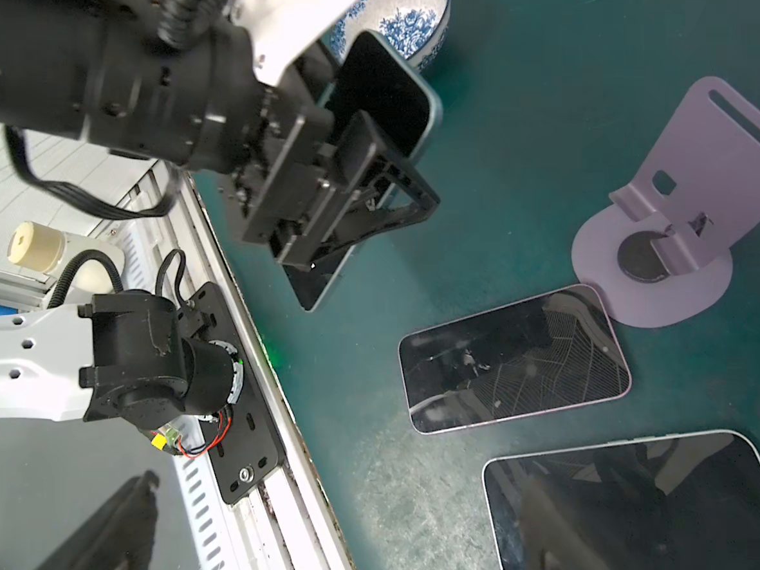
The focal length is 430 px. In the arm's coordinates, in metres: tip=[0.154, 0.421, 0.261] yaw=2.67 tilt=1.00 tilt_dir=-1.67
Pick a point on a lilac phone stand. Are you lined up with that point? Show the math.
Lilac phone stand: at (724, 165)
Going straight down, the gripper lands at: (511, 474)
Error right in the image: about 0.129 m
Error up in the image: about 0.123 m
Image right, in the arm's axes = (cos(yaw), sin(yaw)) = (cos(2.67), sin(2.67)) = (-0.891, 0.454)
Image up, in the arm's axes = (-sin(yaw), cos(yaw)) = (-0.454, -0.891)
Move = error right * image right + error up * image up = 0.129 * (-0.891, 0.454) + 0.123 * (-0.454, -0.891) = (-0.171, -0.051) m
Goal = tip + move = (0.154, 0.421) + (-0.171, -0.051) = (-0.017, 0.370) m
Length of the move = sqrt((-0.171)^2 + (-0.051)^2) = 0.178 m
Lined up (within 0.02 m)? 0.178 >= 0.02, so no
